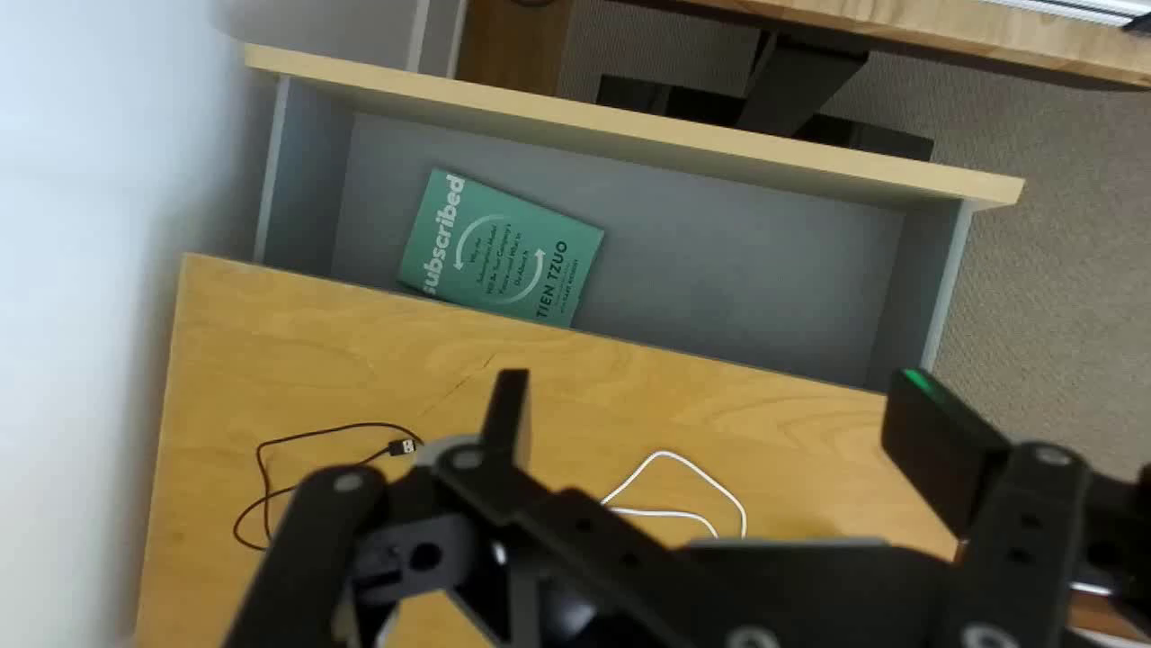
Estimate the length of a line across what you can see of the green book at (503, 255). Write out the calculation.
Actual span ~ 23.6 cm
Edge pixels: (414, 224), (585, 285)
Span in pixels = sqrt((585 - 414)**2 + (285 - 224)**2) = 182 px
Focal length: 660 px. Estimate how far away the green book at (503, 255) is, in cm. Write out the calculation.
Depth = focal length * actual span / span in pixels = 660 * 23.6 / 182 = 85.6 cm
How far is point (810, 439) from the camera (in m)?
0.621
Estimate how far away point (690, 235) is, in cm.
83.5
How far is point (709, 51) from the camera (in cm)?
127.6
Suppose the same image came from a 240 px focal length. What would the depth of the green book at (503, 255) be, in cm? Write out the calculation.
Depth = focal length * actual span / span in pixels = 240 * 23.6 / 182 = 31.1 cm
